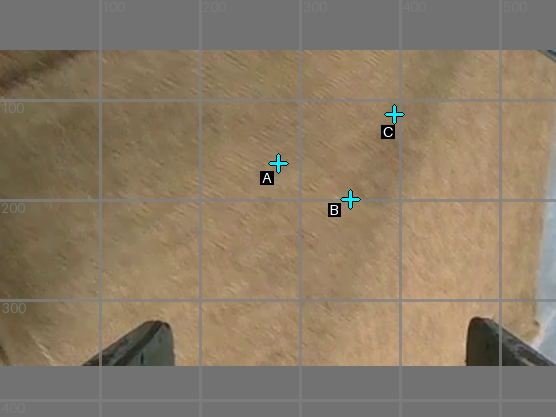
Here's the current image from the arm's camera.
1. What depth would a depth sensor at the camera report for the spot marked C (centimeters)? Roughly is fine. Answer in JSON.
{"value_cm": 23}
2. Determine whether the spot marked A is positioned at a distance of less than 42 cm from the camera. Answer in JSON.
{"value": true}
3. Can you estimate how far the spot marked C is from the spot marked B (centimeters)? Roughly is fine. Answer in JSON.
{"value_cm": 3}
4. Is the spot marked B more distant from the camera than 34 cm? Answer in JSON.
{"value": false}
